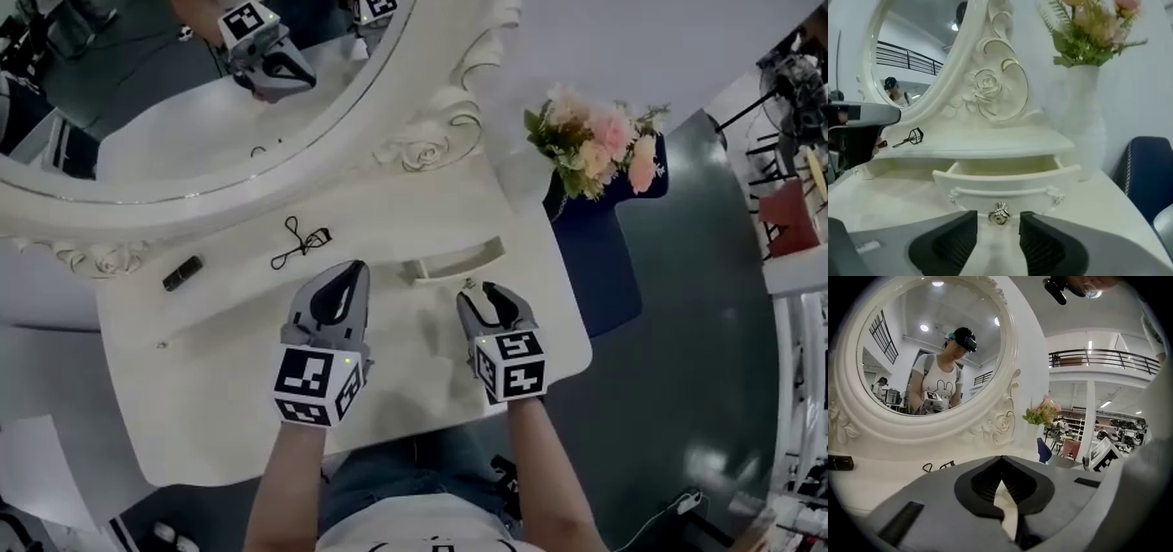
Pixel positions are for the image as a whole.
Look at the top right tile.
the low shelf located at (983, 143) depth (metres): 0.168
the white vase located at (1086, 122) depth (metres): 0.163
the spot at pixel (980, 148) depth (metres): 0.147
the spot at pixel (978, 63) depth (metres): 0.230
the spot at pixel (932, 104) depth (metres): 0.258
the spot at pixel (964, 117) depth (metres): 0.268
